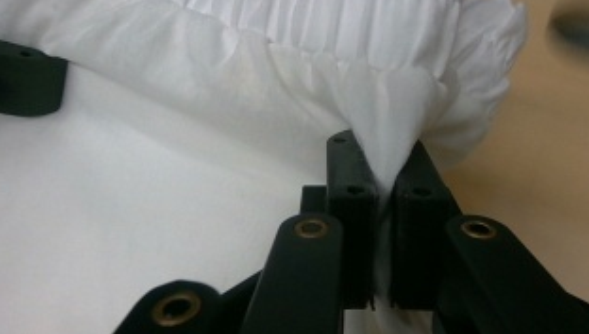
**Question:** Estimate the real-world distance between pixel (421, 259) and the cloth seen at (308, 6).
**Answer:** 7.7 cm

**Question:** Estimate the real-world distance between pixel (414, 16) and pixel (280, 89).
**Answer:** 4.0 cm

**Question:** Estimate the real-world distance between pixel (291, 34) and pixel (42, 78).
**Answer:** 7.4 cm

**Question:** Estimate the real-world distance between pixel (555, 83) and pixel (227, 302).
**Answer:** 19.3 cm

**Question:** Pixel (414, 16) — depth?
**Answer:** 10.3 cm

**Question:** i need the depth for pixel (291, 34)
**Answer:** 11.4 cm

